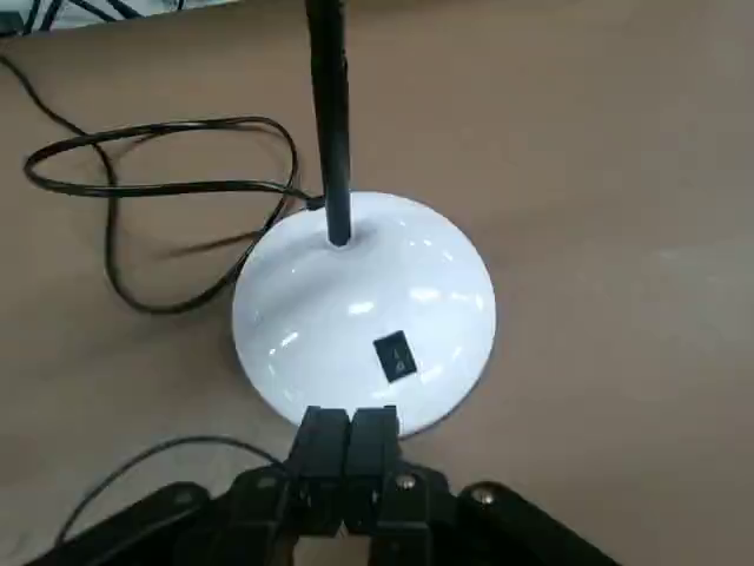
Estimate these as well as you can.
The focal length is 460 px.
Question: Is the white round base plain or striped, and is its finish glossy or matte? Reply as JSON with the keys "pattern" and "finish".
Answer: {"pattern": "plain", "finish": "glossy"}

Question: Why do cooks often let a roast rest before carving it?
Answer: Resting lets the juices settle back into the meat, so less runs out when it is carved.

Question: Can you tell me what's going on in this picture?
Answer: A black gripper is positioned near a glossy white round base with a dark upright pole, a small black switch and a looping black cord, all on a brownish surface.

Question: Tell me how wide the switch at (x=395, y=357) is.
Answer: About 0.016 m across.

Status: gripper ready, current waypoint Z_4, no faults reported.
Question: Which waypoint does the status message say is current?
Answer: The current waypoint is Z_4.

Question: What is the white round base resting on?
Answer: The white round base is resting on a flat brownish surface.

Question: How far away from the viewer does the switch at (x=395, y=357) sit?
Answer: Approximately 0.224 m.

